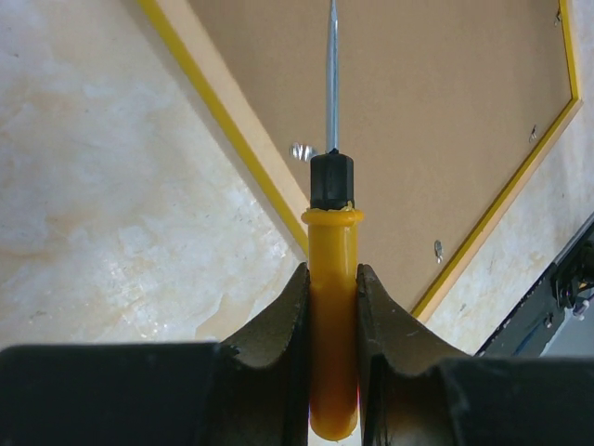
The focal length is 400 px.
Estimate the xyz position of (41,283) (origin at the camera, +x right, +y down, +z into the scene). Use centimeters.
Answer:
(-12.3, 2.9, 20.6)

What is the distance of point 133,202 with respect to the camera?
223 mm

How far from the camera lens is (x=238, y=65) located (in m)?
0.239

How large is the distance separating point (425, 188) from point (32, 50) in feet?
0.934

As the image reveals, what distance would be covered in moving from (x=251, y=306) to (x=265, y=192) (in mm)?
77

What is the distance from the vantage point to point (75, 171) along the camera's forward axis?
206 mm

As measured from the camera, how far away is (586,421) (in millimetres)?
29

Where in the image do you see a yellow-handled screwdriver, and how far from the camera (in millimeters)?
(332, 280), 119 millimeters

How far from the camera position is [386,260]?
1.091ft

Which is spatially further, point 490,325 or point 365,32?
point 490,325

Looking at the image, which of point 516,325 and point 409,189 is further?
point 516,325

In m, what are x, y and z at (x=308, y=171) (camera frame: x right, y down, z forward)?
(0.009, -0.035, 0.275)

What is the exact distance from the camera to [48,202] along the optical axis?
0.202 metres

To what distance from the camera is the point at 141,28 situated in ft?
0.693

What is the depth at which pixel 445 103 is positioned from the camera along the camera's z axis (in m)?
0.348

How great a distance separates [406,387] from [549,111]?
1.783ft

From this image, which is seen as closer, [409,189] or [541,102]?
[409,189]

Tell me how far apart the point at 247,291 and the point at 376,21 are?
214mm
